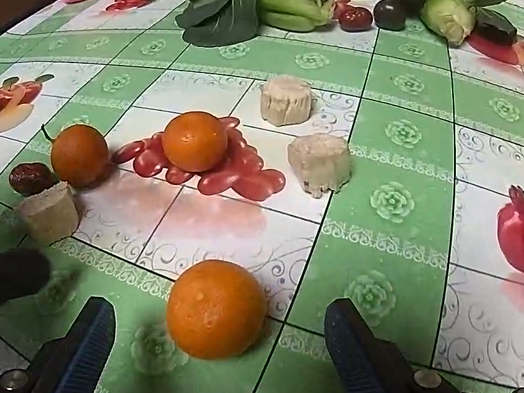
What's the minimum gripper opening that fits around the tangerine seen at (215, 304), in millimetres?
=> About 32 mm
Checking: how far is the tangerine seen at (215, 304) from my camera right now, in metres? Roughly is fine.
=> About 0.11 m
